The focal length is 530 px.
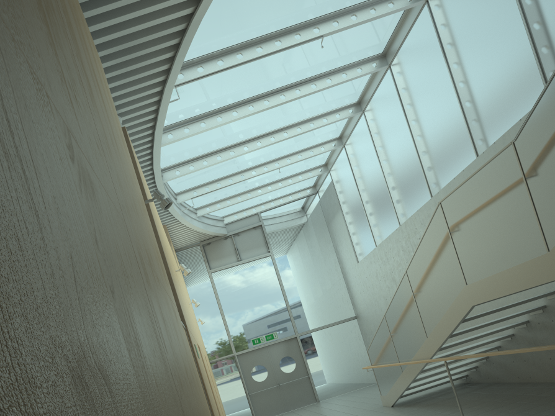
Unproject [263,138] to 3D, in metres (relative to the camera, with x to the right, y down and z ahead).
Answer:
(-0.30, -1.37, 11.86)

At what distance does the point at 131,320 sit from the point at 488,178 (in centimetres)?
483

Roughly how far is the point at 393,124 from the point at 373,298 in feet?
16.5

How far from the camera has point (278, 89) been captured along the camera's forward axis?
1022cm

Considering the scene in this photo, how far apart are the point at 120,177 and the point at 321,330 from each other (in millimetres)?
14054

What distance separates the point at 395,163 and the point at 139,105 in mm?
5494

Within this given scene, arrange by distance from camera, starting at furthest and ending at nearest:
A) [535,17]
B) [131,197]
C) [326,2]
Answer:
[326,2]
[535,17]
[131,197]

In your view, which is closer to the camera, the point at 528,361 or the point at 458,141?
the point at 528,361

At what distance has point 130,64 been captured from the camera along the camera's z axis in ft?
22.5

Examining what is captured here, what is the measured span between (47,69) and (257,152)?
11463 mm

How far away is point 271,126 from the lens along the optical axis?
1163cm

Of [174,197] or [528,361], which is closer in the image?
[528,361]

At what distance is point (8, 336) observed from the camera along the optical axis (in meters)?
0.42

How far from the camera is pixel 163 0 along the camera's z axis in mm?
6133

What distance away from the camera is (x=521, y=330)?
787 cm

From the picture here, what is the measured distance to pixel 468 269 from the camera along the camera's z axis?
6.00m

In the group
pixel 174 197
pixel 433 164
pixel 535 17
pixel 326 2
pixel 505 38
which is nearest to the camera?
pixel 535 17

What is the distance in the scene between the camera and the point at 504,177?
5.13 meters

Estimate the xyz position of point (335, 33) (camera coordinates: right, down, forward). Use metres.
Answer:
(0.84, -2.45, 8.79)

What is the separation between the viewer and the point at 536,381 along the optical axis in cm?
770

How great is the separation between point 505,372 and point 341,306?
308 inches

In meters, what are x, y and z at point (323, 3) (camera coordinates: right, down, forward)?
(0.62, -2.70, 8.39)

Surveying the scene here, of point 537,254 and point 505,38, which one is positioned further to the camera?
point 505,38
